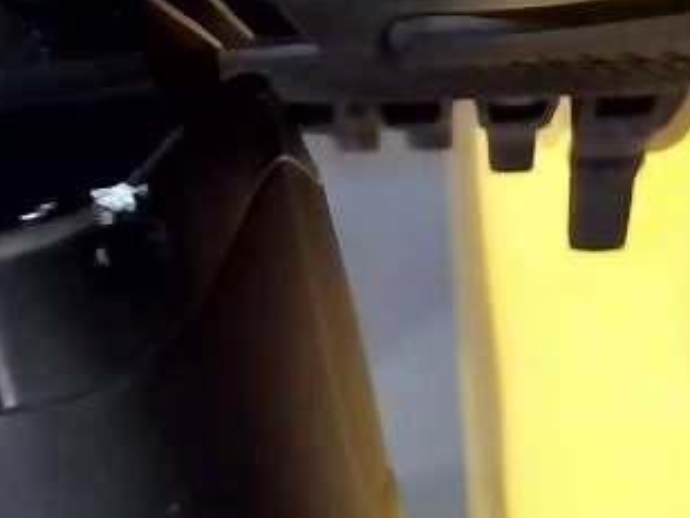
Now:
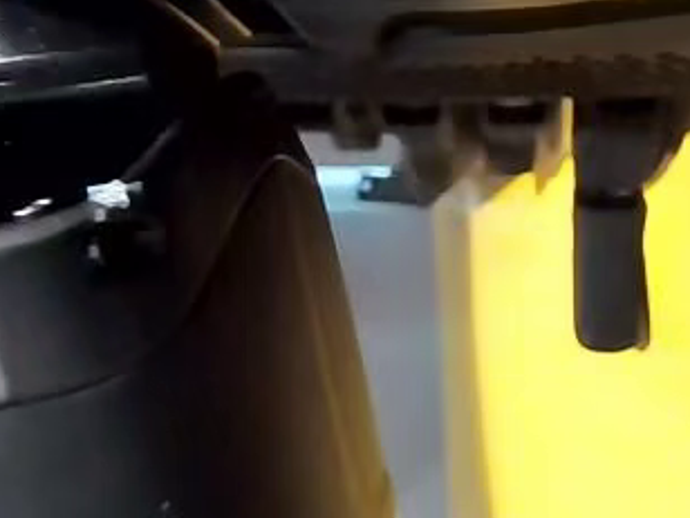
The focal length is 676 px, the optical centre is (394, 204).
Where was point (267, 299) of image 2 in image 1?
on the gripper
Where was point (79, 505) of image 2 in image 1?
on the gripper
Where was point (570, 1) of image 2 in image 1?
on the gripper
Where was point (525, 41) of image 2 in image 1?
on the gripper
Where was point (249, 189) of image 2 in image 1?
on the gripper
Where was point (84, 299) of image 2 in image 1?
on the gripper
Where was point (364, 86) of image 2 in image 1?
on the gripper
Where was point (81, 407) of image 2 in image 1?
on the gripper
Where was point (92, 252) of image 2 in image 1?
on the gripper
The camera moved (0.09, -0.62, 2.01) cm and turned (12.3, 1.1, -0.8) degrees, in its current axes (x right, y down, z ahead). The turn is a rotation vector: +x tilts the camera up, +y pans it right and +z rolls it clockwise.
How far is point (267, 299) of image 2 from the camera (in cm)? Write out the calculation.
Match in image 1: it moves with the camera, so can't triangulate
Estimated depth: about 6.1 cm
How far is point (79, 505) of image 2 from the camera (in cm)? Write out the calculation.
Match in image 1: it moves with the camera, so can't triangulate
Estimated depth: about 5.2 cm
